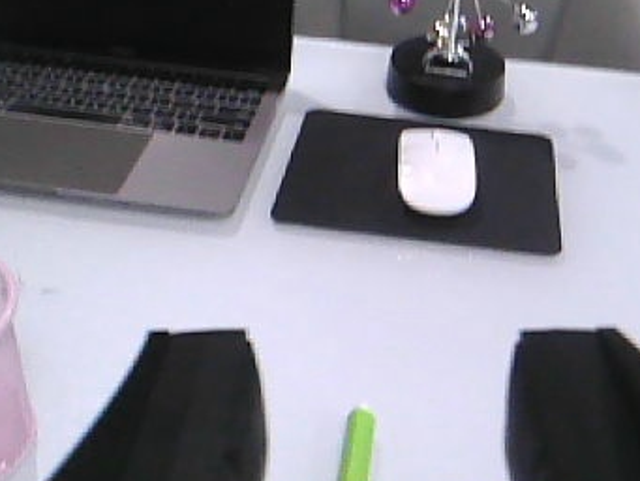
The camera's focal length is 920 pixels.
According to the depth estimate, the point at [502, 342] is 577 mm from the camera.
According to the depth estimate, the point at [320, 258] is 634 mm from the camera.
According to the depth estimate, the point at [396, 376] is 555 mm from the camera.
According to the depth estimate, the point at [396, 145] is 742 mm from the camera.
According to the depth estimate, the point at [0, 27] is 830 mm from the camera.
